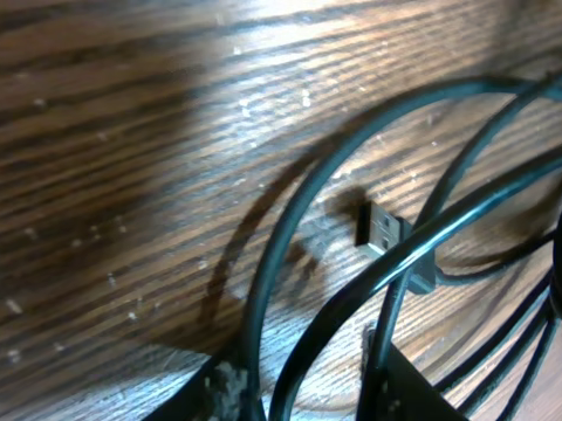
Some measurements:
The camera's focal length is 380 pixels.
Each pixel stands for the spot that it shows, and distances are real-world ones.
Tell me how far it is between the spot at x=47, y=97 and the spot at x=203, y=107.
Looks like 2.3 centimetres.
How far does the camera sit from the spot at x=203, y=107?
I'd say 6.9 centimetres.
distance from camera to the spot at x=198, y=27?
6.3 centimetres.
What distance is the spot at x=377, y=329 from the camera at?
Looks like 8.4 centimetres.
Tell which is farther away: the spot at x=47, y=97 or the spot at x=466, y=205.
The spot at x=466, y=205 sits farther back.
Please tell me the depth of the spot at x=287, y=349 as seen from the camera.
10.4 centimetres.
